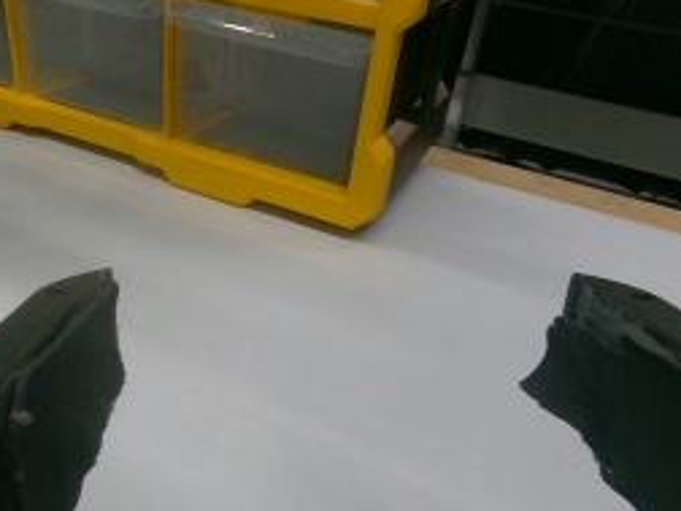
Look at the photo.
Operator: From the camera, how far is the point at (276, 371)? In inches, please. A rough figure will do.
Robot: Around 9 in.
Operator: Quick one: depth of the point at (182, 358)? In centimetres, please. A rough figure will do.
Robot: Around 23 cm.
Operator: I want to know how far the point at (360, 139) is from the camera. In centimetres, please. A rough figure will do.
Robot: Around 30 cm.
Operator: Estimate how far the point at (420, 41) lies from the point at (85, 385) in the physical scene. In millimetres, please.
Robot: Around 273 mm.
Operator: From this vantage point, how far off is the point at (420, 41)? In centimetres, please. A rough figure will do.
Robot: Around 31 cm.
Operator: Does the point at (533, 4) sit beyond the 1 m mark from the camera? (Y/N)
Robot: Y.
